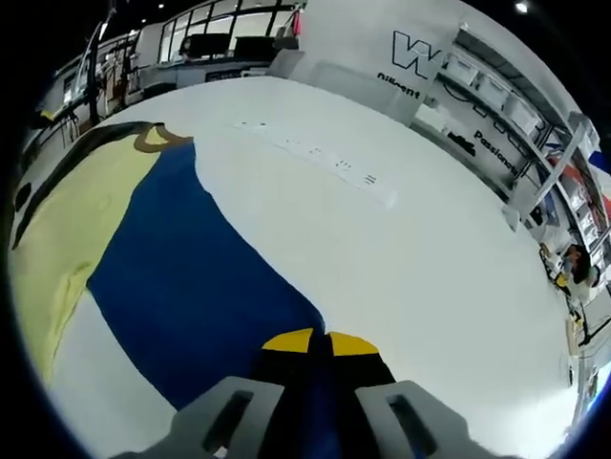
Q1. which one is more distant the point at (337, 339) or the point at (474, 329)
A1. Of the point at (337, 339) and the point at (474, 329), the more distant from the viewpoint is the point at (474, 329).

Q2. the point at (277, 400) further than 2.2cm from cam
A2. Yes.

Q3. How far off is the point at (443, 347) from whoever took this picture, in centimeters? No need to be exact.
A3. The range from the camera to the point at (443, 347) is 11cm.

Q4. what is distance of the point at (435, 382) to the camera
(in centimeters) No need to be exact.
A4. Looking through the camera, the point at (435, 382) is about 9cm away.

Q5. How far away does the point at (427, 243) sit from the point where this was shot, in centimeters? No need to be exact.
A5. As far as I can tell, the point at (427, 243) is 19cm from the camera.

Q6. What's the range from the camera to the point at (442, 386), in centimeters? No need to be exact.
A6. Looking through the camera, the point at (442, 386) is about 9cm away.

